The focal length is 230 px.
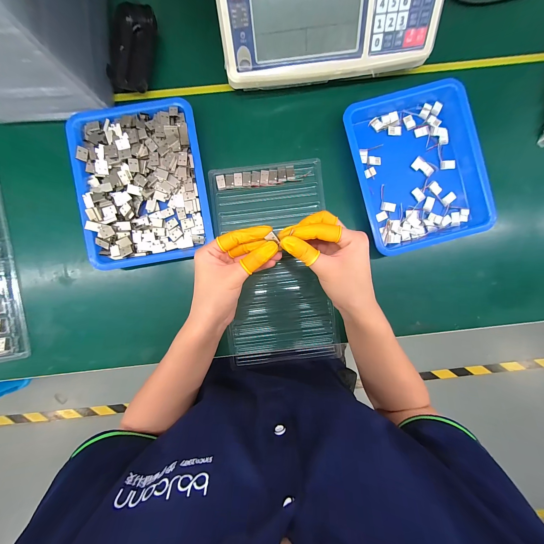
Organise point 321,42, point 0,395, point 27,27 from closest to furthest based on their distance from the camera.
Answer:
1. point 27,27
2. point 321,42
3. point 0,395

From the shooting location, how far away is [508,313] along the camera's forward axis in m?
0.349

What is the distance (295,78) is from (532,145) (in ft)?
1.215

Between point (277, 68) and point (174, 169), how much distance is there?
0.633ft

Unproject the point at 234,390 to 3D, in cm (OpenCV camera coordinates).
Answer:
(-4.5, 14.0, 27.3)

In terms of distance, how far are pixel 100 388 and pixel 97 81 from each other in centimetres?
139.3

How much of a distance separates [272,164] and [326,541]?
1.249 ft

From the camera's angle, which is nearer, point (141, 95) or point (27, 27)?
point (27, 27)

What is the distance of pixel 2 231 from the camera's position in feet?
1.114

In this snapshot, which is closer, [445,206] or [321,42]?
[321,42]

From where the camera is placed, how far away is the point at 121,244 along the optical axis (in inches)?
12.59

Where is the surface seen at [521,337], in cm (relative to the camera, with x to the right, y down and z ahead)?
(121.2, 32.0, 112.3)

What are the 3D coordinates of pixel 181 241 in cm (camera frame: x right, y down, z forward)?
(-13.1, -4.5, 33.5)

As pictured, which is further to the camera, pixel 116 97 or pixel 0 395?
pixel 0 395

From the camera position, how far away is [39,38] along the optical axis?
22.6cm

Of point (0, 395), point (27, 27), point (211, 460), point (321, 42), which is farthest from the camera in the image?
point (0, 395)

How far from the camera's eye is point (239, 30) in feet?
0.924

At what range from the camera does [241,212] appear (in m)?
0.339

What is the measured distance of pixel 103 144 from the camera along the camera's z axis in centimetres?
31.7

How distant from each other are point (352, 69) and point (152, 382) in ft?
1.596

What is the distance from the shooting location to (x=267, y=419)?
22.7 cm

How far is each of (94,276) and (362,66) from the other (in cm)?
48.5

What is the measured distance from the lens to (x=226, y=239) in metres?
0.252
